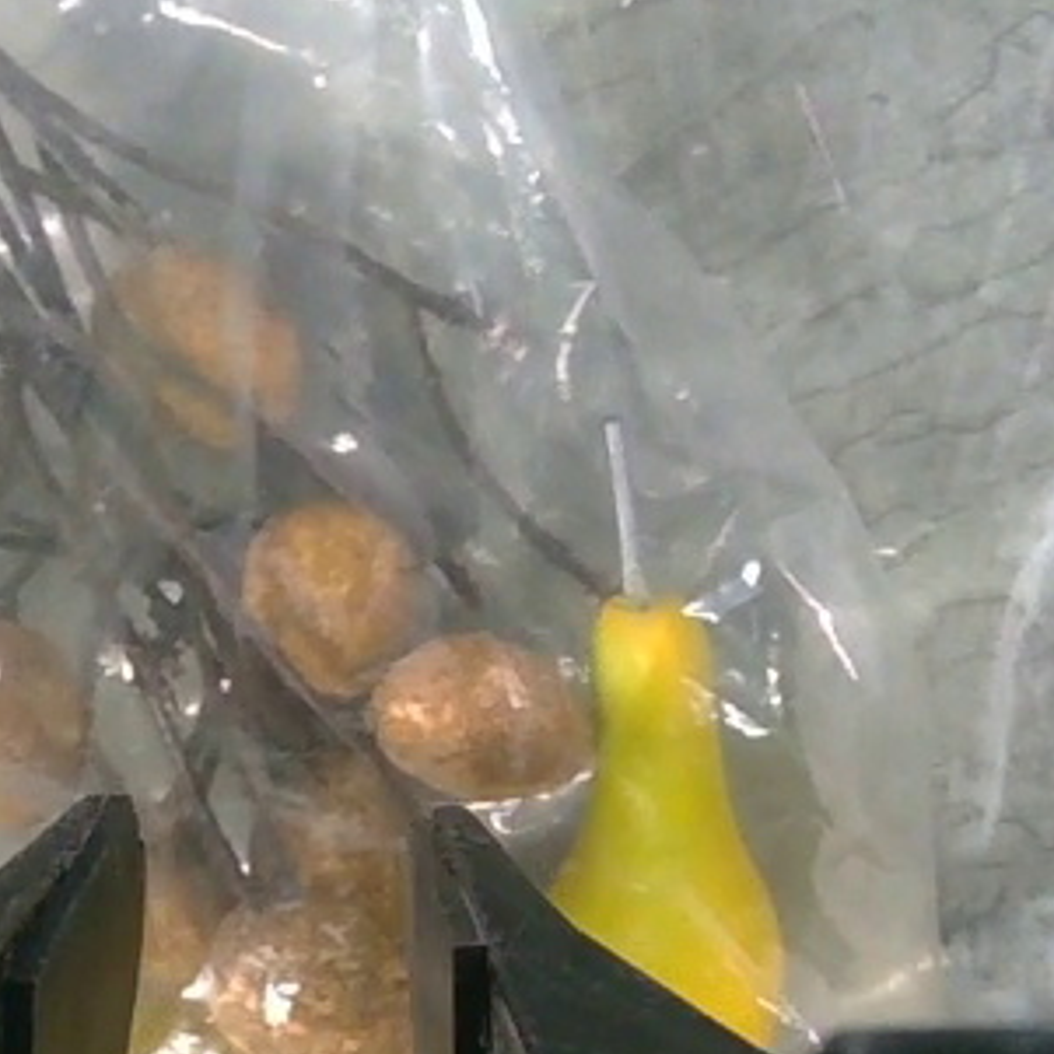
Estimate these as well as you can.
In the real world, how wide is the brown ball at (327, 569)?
Somewhere near 2.1 centimeters.
